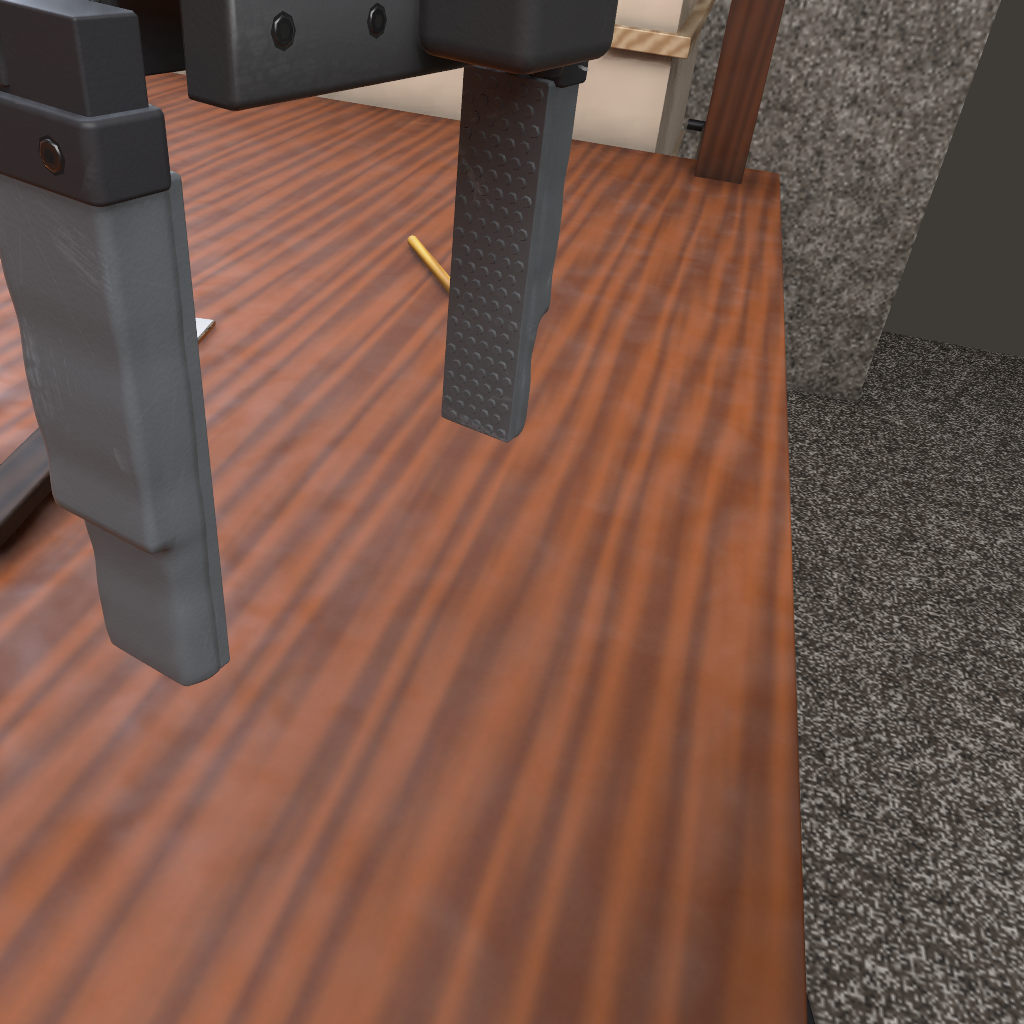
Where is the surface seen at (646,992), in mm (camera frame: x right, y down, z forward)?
(46, 163, 317)

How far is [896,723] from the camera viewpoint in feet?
5.279

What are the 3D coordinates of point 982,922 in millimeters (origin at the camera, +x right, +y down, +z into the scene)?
(661, 577, 1309)

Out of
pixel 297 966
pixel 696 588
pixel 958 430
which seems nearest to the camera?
pixel 297 966

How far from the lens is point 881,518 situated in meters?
2.139

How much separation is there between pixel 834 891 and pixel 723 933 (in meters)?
1.126

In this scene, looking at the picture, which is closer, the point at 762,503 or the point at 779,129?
the point at 762,503

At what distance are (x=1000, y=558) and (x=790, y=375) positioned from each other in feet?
2.638

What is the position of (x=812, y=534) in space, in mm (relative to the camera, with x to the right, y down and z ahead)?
(663, 50, 2057)

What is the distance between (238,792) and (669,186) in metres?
0.975

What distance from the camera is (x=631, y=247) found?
942 millimetres

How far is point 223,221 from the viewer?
2.888 feet

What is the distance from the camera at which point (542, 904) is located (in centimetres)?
34.0

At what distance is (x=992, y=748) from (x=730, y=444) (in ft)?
4.090

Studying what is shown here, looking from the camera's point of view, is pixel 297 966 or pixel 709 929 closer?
pixel 297 966

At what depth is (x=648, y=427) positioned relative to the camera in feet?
2.099

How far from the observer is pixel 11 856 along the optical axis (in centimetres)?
33.3

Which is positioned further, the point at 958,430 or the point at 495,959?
the point at 958,430

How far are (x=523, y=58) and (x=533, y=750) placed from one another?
1.009 feet

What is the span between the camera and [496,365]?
26.1 centimetres

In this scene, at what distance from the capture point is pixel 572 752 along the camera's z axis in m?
0.399

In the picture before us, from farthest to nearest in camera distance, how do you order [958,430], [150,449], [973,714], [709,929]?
[958,430] → [973,714] → [709,929] → [150,449]

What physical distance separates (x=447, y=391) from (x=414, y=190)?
815 mm
